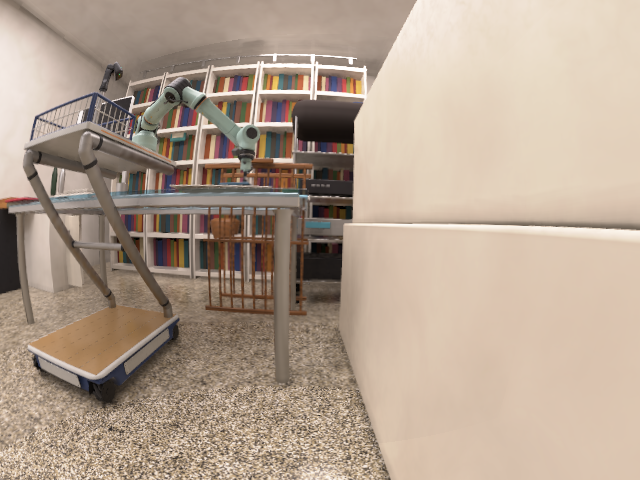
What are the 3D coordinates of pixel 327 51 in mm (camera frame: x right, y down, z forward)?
(98, -2469, 2831)

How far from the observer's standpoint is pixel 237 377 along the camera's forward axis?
97.3cm

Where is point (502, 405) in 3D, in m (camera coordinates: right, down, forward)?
(0.212, 0.192, 0.210)

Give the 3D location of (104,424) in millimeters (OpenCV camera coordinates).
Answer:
(-701, 600, 494)

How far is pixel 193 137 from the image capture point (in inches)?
108.21

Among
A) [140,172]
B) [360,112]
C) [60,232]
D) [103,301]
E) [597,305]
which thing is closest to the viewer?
[597,305]

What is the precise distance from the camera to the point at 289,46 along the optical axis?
271.9cm

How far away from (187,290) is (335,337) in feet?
5.112

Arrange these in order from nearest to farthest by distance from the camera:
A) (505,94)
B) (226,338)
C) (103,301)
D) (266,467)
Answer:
(505,94) → (266,467) → (226,338) → (103,301)

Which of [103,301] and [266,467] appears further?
[103,301]

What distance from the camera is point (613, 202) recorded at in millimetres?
127

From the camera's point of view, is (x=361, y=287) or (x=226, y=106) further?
(x=226, y=106)

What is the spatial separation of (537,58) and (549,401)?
37.9 centimetres

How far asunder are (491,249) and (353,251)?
3.065ft

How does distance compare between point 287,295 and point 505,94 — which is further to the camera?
point 287,295

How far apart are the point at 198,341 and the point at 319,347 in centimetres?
66.6

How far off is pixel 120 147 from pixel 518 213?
3.749ft

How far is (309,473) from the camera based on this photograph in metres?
0.505

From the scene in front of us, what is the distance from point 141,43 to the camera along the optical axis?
2126 millimetres

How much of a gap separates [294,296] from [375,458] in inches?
53.46

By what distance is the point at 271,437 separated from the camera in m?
0.642

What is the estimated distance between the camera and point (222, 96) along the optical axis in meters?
2.626

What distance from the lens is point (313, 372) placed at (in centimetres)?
106.6
